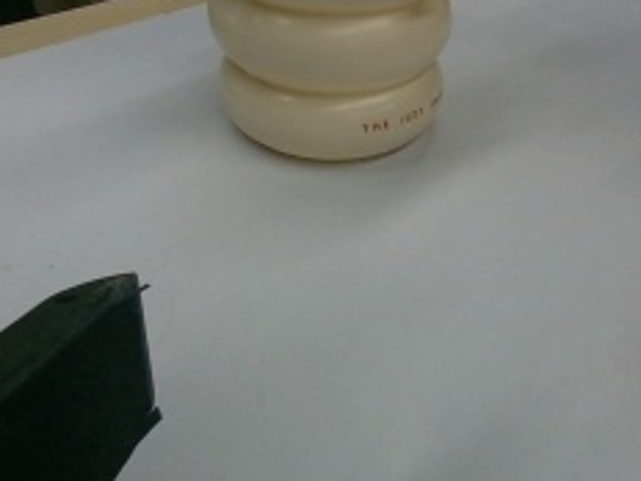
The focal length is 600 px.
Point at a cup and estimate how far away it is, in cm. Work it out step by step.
Position in the image: (330, 42)
Endpoints: (216, 40), (446, 40)
Apparent span = 446 - 216 = 230 px
True span ≈ 9.4 cm
Distance = focal length * true span / apparent span = 600 * 9.4 / 230 = 24.5 cm
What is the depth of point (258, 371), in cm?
18.6
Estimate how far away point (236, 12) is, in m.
0.23
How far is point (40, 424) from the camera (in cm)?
6.1
